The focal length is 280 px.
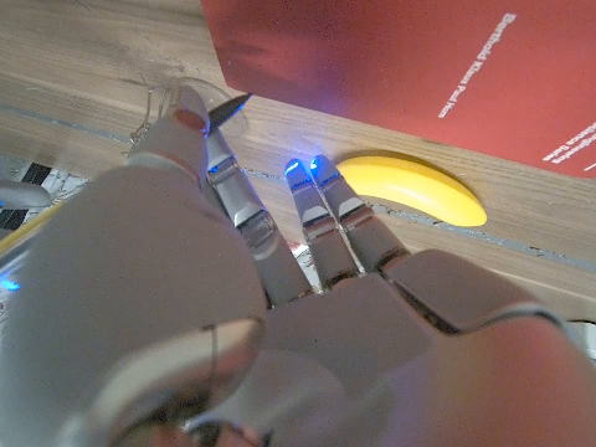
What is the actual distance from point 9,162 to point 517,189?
40.08 inches

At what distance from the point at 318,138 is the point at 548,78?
170 mm

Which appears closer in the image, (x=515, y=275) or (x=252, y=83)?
(x=252, y=83)

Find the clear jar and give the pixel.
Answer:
[222,97]

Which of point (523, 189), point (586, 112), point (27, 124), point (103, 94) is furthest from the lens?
point (27, 124)

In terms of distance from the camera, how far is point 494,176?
0.800 ft

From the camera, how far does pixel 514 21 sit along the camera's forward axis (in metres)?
0.11

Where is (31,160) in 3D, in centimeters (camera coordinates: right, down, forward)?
(-65.5, -14.1, 67.1)

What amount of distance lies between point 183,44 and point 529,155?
0.25 metres

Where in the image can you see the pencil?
[11,243]

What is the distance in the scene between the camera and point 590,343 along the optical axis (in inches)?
19.11

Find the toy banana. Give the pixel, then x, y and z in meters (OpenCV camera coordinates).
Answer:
(412,188), at (0.102, -0.029, 0.251)

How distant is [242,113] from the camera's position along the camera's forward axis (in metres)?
0.27

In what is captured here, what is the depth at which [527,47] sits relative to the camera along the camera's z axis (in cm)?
11.8

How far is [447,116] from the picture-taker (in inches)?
6.21

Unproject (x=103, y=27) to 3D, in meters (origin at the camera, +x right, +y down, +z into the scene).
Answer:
(-0.158, -0.145, 0.225)

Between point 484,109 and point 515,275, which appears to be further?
point 515,275

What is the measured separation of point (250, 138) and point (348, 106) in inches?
6.15

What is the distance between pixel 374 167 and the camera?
0.25 m

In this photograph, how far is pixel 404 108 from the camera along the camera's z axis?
162mm
